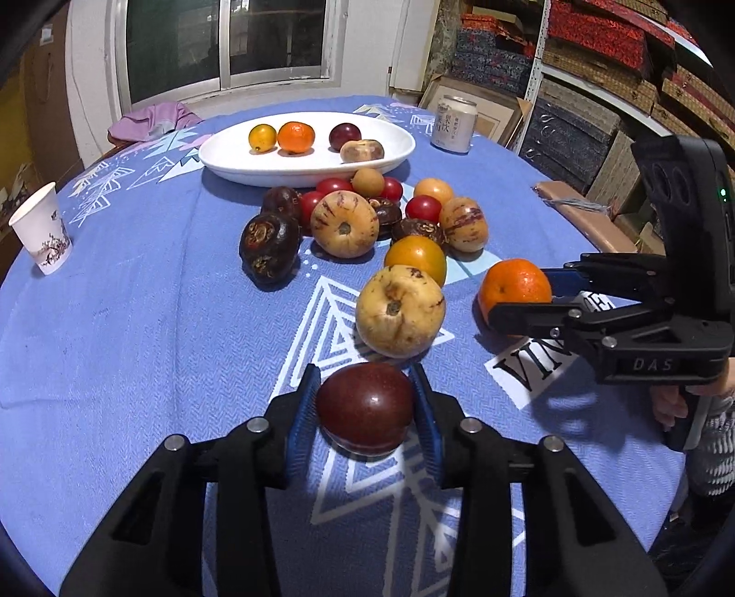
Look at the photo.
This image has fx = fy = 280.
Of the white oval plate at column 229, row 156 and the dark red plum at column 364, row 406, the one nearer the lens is the dark red plum.
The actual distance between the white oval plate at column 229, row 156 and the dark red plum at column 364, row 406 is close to 33 centimeters.
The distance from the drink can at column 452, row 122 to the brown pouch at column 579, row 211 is 22 centimeters.
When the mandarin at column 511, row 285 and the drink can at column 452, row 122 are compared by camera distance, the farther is the drink can.
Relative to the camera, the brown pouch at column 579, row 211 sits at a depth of 28 centimeters.
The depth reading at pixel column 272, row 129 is 28 centimeters.
